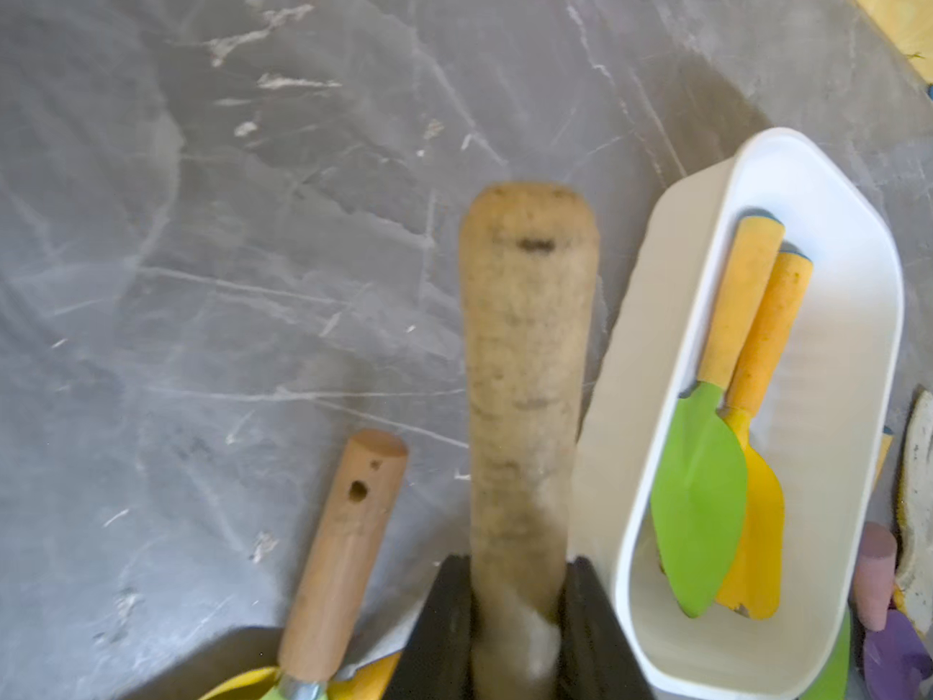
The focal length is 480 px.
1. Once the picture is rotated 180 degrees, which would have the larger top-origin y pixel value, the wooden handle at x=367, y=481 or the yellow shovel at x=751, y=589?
the wooden handle
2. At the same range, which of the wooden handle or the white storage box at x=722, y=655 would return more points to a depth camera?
the white storage box
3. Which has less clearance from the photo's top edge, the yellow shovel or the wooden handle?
the wooden handle
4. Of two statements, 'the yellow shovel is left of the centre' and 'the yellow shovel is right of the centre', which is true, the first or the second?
the second
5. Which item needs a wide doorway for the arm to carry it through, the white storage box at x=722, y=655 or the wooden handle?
the white storage box
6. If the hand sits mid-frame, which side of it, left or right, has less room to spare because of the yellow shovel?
right
